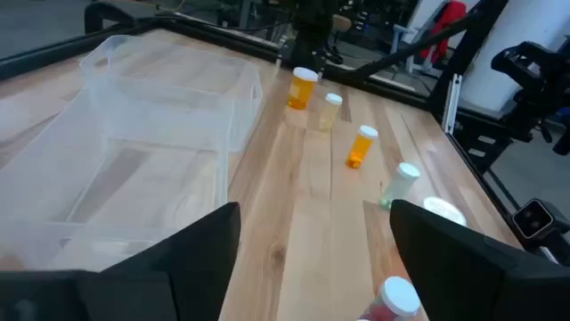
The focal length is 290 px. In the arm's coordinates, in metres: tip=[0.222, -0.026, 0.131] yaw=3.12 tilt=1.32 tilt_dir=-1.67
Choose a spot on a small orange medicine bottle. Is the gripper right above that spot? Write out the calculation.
Small orange medicine bottle: at (367, 136)
Spot straight below the gripper: below the image
Gap right in the image ≈ 0.131 m
Gap up in the image ≈ 0.274 m
Image right, in the arm's axes = (cos(yaw), sin(yaw)) = (cos(3.12), sin(3.12)) = (-1.000, 0.022)
Image up, in the arm's axes = (-sin(yaw), cos(yaw)) = (-0.022, -1.000)
Move = gap right × image right + gap up × image up = 0.131 × (-1.000, 0.022) + 0.274 × (-0.022, -1.000) = (-0.137, -0.271) m
New position = tip + move = (0.222, -0.026) + (-0.137, -0.271) = (0.085, -0.297) m
Length of the move = √((-0.137)² + (-0.271)²) = 0.304 m
Lined up (within 0.02 m)? 0.304 ≥ 0.02, so no
